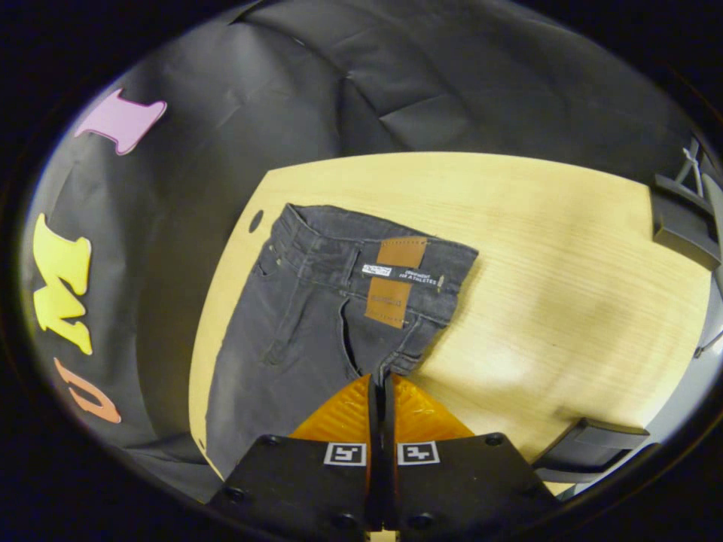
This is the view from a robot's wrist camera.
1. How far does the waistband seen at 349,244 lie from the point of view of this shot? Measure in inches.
7.2 inches.
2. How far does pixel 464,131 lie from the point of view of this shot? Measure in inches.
24.6 inches.
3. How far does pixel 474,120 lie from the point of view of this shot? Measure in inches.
22.3 inches.
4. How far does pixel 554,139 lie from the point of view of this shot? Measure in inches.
18.5 inches.
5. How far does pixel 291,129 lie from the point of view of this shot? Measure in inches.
19.9 inches.
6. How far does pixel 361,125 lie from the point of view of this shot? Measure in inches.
24.8 inches.
